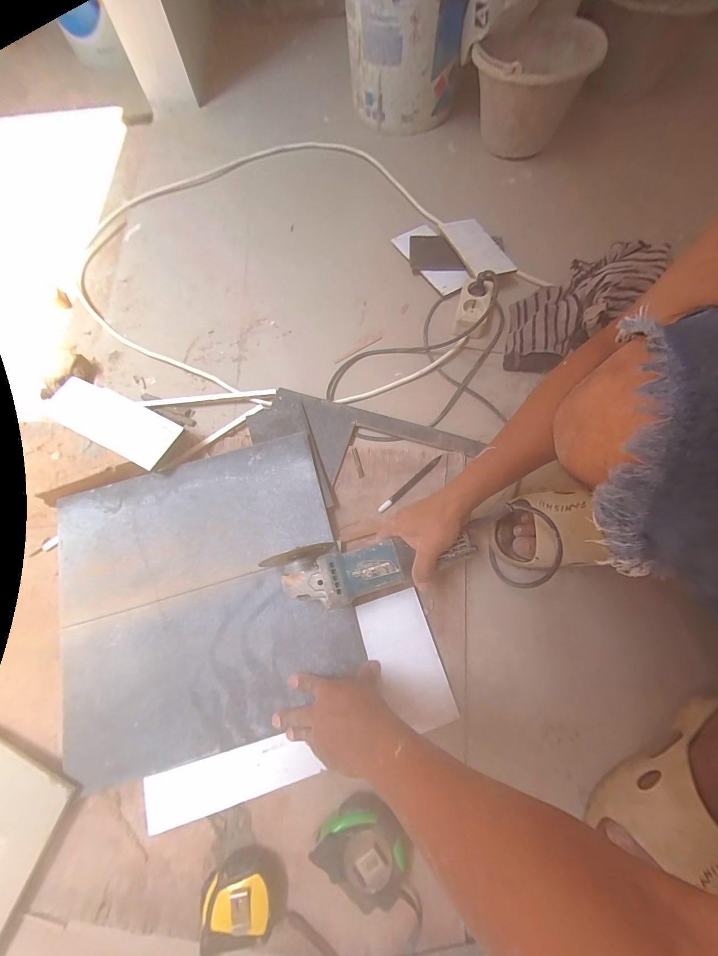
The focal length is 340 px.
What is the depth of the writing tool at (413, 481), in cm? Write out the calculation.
Edge pixels: (378, 512), (441, 457)
Physical size across the view: about 13.5 cm
Size in the image = sqrt((441 - 378)^2 + (512 - 457)^2) = 84 px
Distance from the camera = focal length * physical size / size in the image = 340 * 13.5 / 84 = 54.6 cm
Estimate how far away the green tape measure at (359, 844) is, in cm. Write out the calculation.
Edge pixels: (324, 821), (400, 894)
Physical size across the view: about 11.9 cm
Size in the image = sqrt((400 - 324)^2 + (894 - 821)^2) = 105 px
Distance from the camera = focal length * physical size / size in the image = 340 * 11.9 / 105 = 38.5 cm
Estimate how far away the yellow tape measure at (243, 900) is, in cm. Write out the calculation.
Edge pixels: (243, 847), (243, 949)
Physical size across the view: about 11.1 cm
Size in the image = 949 - 847 = 102 px
Distance from the camera = focal length * physical size / size in the image = 340 * 11.1 / 102 = 37.0 cm
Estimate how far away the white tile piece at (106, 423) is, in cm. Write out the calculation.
Edge pixels: (56, 391), (169, 450)
Physical size across the view: about 19.8 cm
Size in the image = sqrt((169 - 56)^2 + (450 - 391)^2) = 127 px
Distance from the camera = focal length * physical size / size in the image = 340 * 19.8 / 127 = 53.0 cm
